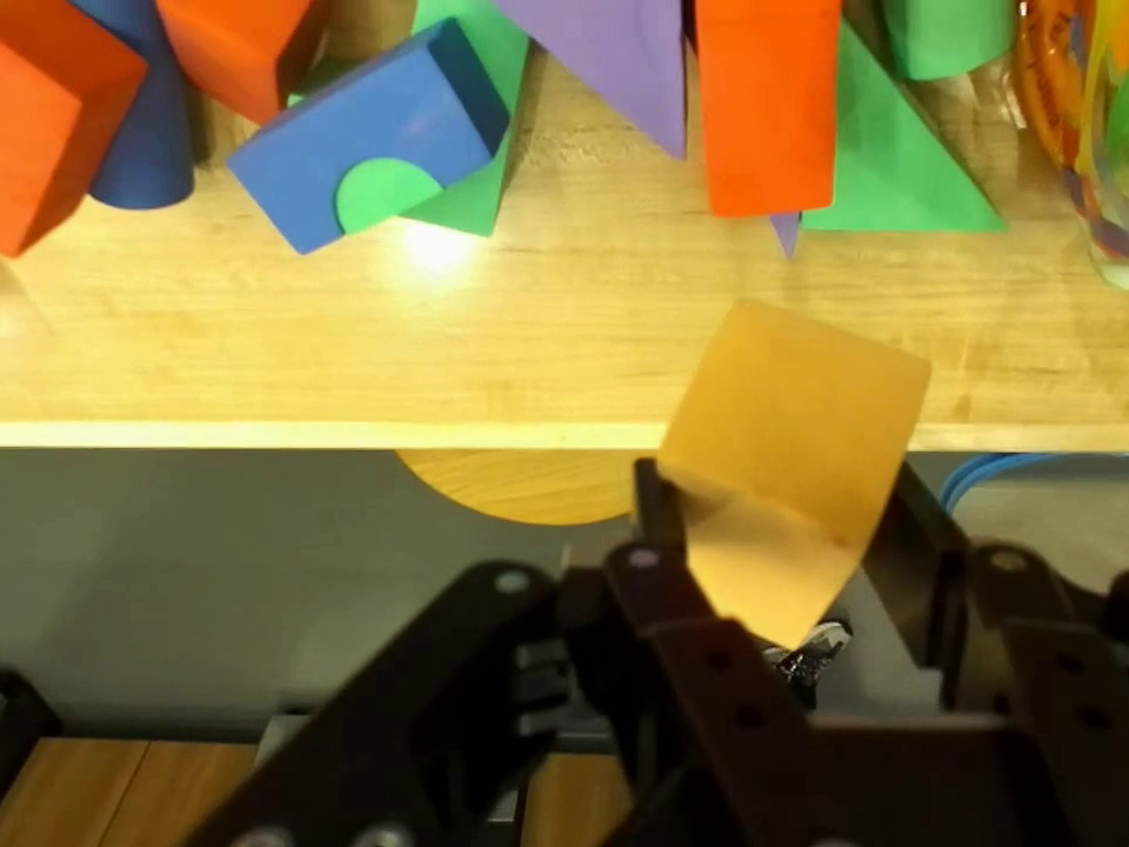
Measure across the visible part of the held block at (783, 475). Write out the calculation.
Physical size ~ 3.8 cm
Endpoints: (667, 429), (881, 515)
Apparent size = sqrt((881 - 667)**2 + (515 - 429)**2) = 231 px
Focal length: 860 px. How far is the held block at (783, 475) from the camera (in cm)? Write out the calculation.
Distance = focal length * physical size / apparent size = 860 * 3.8 / 231 = 14.1 cm
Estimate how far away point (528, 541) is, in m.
2.023
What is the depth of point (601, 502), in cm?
92.4
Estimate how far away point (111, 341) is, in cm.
41.8
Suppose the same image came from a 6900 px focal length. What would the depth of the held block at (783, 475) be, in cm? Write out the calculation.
Distance = focal length * physical size / apparent size = 6900 * 3.8 / 231 = 113.5 cm
